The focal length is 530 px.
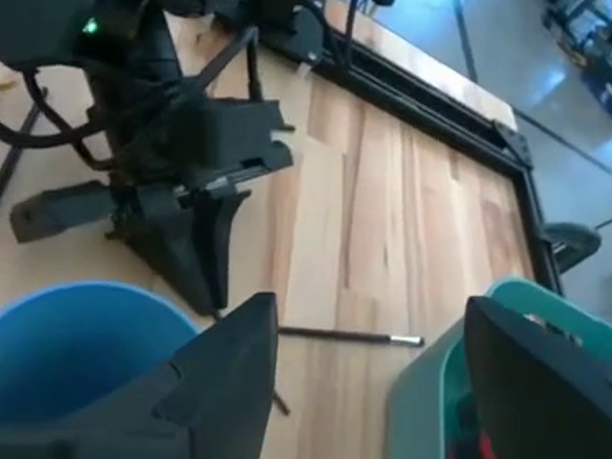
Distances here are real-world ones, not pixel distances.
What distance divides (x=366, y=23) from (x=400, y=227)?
0.337 meters

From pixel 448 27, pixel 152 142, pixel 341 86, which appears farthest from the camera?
pixel 448 27

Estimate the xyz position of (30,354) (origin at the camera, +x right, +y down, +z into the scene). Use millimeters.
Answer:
(-104, 47, 204)

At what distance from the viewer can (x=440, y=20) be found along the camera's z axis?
318.1 cm

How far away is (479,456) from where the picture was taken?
12.56 inches

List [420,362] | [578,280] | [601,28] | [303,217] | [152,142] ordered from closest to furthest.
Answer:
[152,142] → [420,362] → [303,217] → [578,280] → [601,28]

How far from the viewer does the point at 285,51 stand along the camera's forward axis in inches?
21.15

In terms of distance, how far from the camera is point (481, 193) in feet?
2.011

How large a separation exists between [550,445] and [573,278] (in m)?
2.514

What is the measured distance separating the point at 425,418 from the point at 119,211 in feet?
0.735

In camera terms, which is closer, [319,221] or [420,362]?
[420,362]

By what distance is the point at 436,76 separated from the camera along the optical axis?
734 millimetres

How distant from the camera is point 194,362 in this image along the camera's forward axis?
7.4cm

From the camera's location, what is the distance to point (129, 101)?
311 millimetres

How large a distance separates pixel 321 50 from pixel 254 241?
254mm

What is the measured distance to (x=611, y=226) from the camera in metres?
2.794

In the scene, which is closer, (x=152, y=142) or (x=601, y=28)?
(x=152, y=142)

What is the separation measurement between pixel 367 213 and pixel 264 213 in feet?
0.363

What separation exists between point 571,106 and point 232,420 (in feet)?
13.094

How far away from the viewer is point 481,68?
307.6 cm

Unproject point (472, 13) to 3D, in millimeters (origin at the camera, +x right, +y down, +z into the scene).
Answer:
(1118, -1440, 3525)

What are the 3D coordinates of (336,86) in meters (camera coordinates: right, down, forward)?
(0.034, -0.156, 0.584)

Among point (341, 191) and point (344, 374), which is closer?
point (344, 374)
